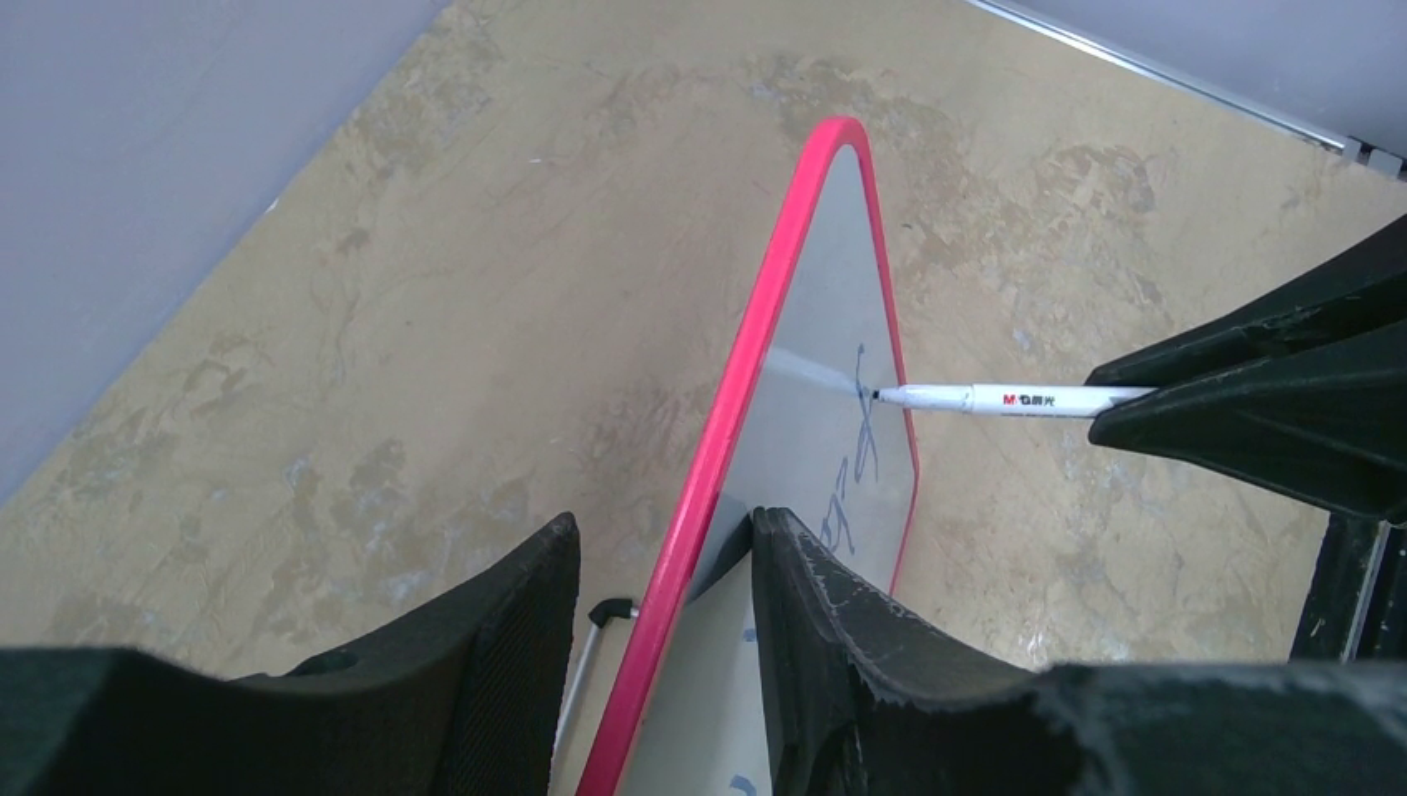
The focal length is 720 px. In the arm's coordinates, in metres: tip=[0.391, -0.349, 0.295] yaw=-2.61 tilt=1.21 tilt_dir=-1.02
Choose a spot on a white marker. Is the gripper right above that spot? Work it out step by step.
White marker: at (979, 398)
Going straight down, the gripper lands at: (676, 521)
Gap right in the image ≈ 0.089 m
Gap up in the image ≈ 0.052 m
Image right, in the arm's axes = (cos(yaw), sin(yaw)) = (cos(-2.61), sin(-2.61)) = (-0.862, -0.507)
Image up, in the arm's axes = (-sin(yaw), cos(yaw)) = (0.507, -0.862)
Move = gap right × image right + gap up × image up = 0.089 × (-0.862, -0.507) + 0.052 × (0.507, -0.862) = (-0.050, -0.090) m
New position = tip + move = (0.391, -0.349) + (-0.050, -0.090) = (0.341, -0.439) m
Distance to move = √((-0.050)² + (-0.090)²) = 0.103 m
Lined up (within 0.02 m)? 0.103 ≥ 0.02, so no
